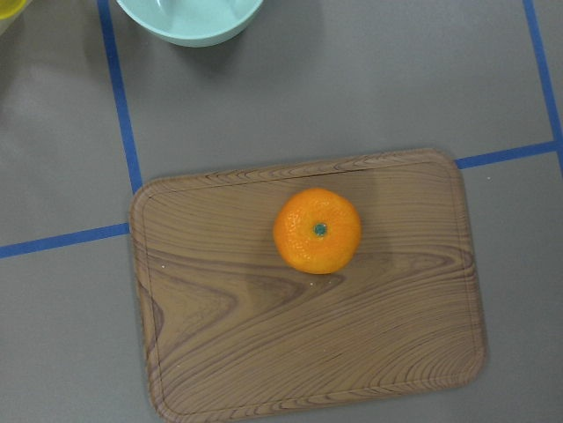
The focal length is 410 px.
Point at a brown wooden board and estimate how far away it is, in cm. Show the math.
Position in the image: (265, 353)
Edge pixels: (140, 307), (475, 266)
Span in the image = √((475 - 140)² + (307 - 266)²) = 337 px
True span ≈ 30.0 cm
Depth = focal length × true span / span in the image = 410 × 30.0 / 337 = 36.5 cm
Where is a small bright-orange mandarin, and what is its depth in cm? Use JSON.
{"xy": [317, 229], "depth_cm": 31.1}
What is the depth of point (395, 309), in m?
0.363
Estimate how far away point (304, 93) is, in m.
0.380
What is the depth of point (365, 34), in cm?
38.8
